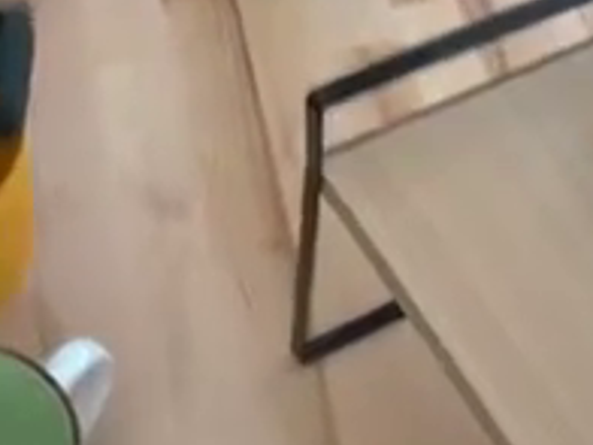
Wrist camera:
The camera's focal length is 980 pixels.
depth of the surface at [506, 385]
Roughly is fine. 13 in
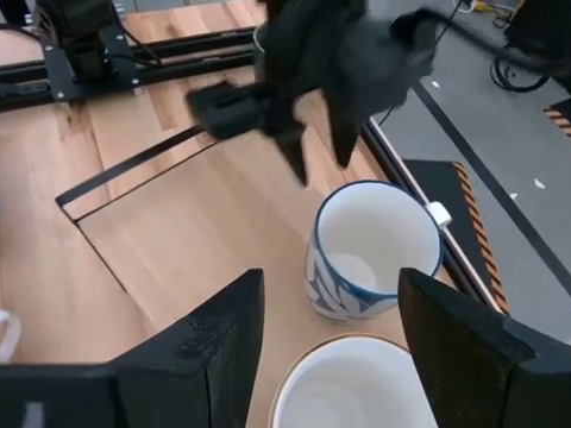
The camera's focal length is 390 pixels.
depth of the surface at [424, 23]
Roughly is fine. 9 in
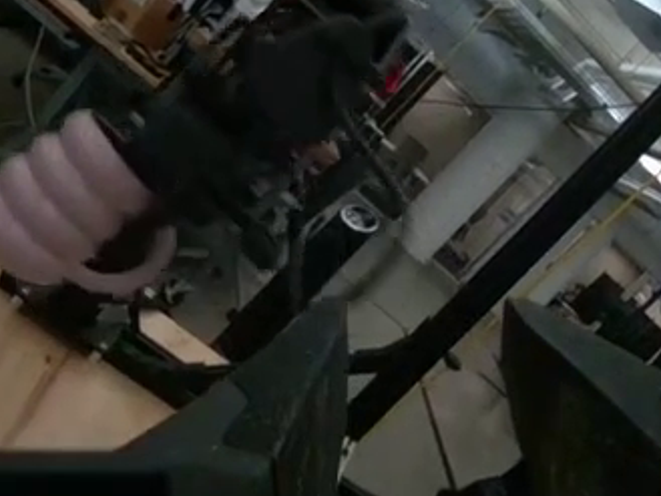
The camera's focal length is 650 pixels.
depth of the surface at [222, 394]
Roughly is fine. 3 in
